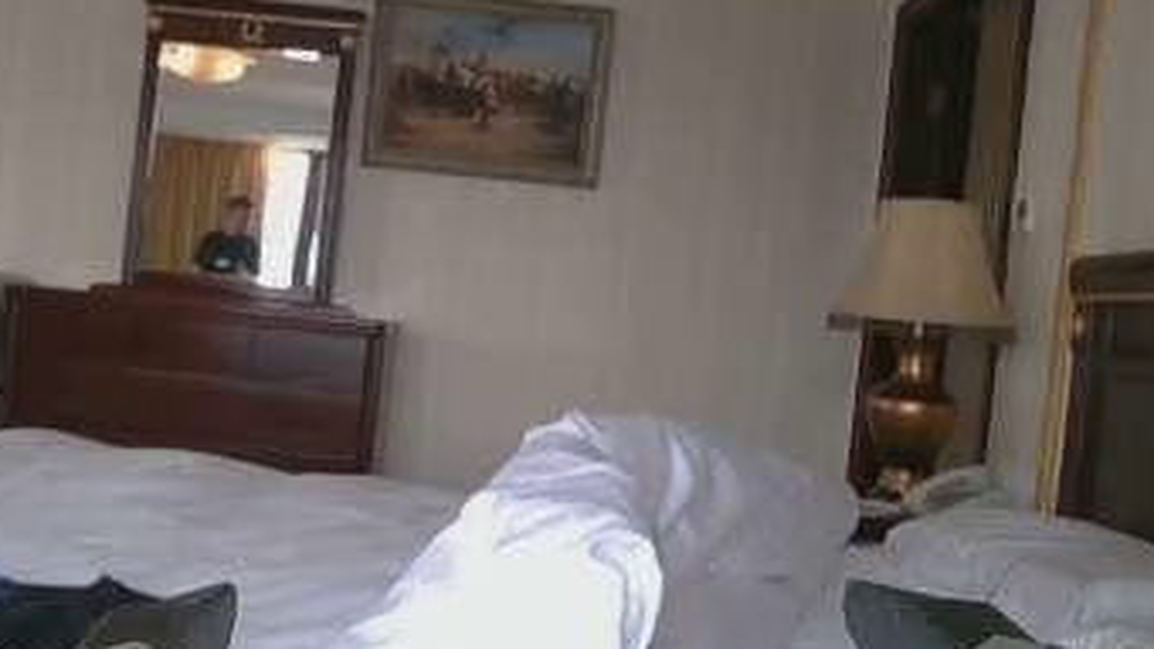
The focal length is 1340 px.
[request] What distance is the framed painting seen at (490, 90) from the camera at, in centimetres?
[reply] 439.0 centimetres.
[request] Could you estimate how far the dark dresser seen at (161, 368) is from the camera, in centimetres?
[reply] 396.0 centimetres.
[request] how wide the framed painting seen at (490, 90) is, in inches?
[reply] 30.2 inches.
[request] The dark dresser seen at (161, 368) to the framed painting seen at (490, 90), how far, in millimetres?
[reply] 1391 millimetres.
